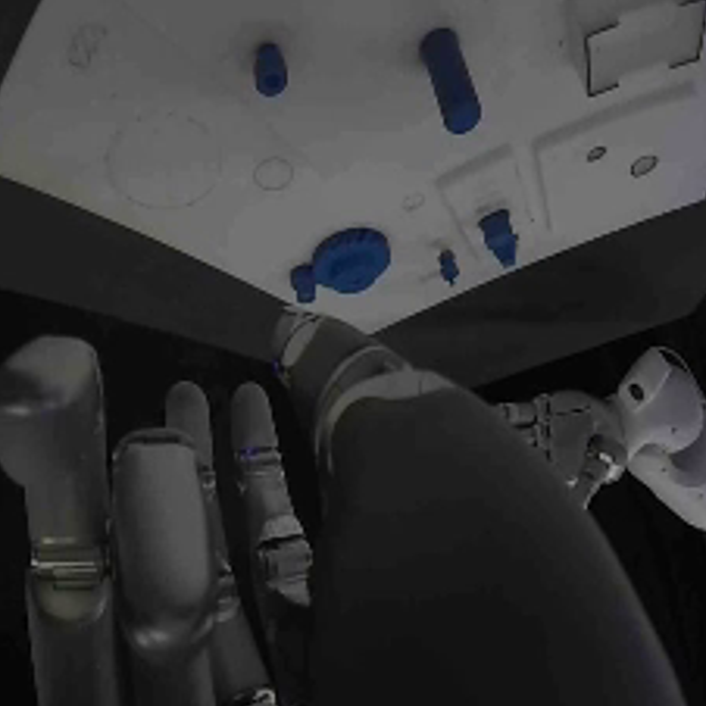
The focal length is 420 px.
Distance of the spot at pixel (220, 320) from the lens, in millimeters? 377 millimeters.
Distance of the spot at pixel (313, 123) from the lens, in millimeters? 203 millimeters.
Distance of the spot at pixel (610, 82) from the lens, in millimeters? 182 millimeters.
Distance of the spot at pixel (657, 154) from the lens, in millimeters? 252 millimeters.
Distance of the spot at pixel (114, 229) from the lens, in millimeters? 239 millimeters.
Distance of the spot at pixel (248, 188) from the lens, in millimeters? 243 millimeters.
Please determine how far apart the spot at pixel (313, 123) and the spot at pixel (610, 82) are. Measure in millimeters. 152 millimeters.
